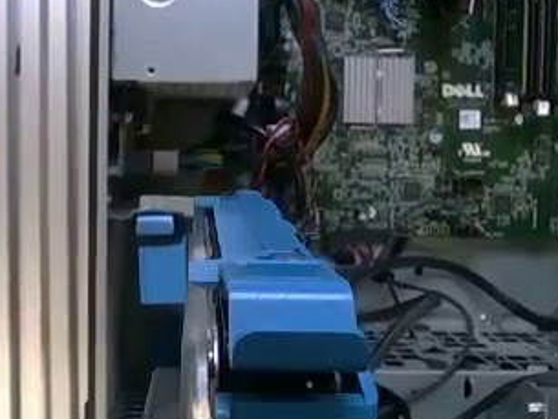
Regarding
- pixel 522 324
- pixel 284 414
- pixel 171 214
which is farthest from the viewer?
pixel 522 324

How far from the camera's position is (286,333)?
0.314ft

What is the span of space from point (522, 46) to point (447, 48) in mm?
44

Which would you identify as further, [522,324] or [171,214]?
[522,324]

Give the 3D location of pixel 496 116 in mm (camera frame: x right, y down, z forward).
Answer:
(136, -59, 468)

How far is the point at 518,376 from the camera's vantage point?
39.5 centimetres

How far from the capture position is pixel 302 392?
9.9cm

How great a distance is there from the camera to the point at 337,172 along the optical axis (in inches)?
18.14

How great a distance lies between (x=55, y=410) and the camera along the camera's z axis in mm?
481

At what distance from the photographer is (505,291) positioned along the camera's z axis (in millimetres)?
491

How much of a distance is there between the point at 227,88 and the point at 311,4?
8.6 centimetres

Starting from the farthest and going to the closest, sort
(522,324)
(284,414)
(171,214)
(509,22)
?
(522,324) > (509,22) > (171,214) > (284,414)

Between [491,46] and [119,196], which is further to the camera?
[491,46]

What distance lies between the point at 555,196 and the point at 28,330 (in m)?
0.355

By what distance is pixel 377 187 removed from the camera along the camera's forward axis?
0.465 m

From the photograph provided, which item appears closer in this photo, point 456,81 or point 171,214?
point 171,214

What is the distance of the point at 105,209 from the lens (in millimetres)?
302

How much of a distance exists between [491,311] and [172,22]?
299mm

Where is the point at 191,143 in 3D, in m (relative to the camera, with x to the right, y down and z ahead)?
(-0.055, -0.041, 0.438)

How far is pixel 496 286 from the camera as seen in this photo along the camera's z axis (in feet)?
1.605

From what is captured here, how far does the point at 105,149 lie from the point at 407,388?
208 millimetres

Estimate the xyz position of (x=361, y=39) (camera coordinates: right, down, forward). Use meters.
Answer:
(0.051, -0.107, 0.453)

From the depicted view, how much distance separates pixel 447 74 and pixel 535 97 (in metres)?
0.053
